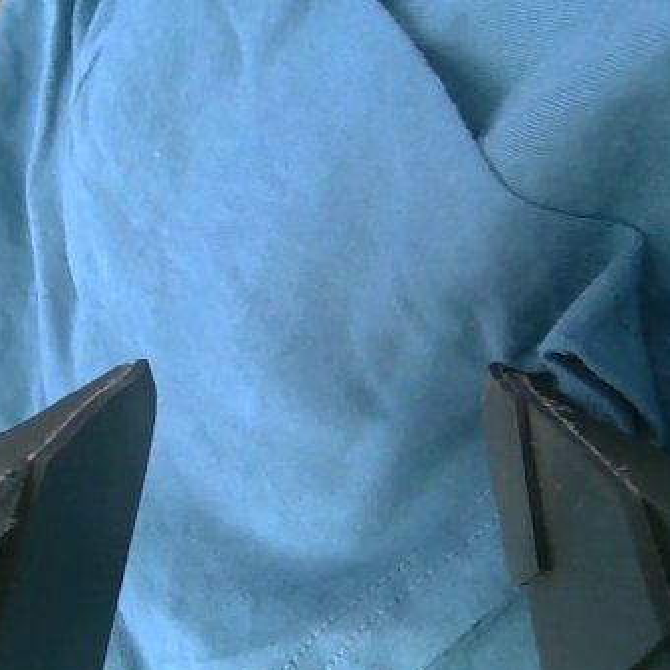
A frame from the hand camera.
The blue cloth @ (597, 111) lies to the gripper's right.
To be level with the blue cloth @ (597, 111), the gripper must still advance 2.2 centimeters.
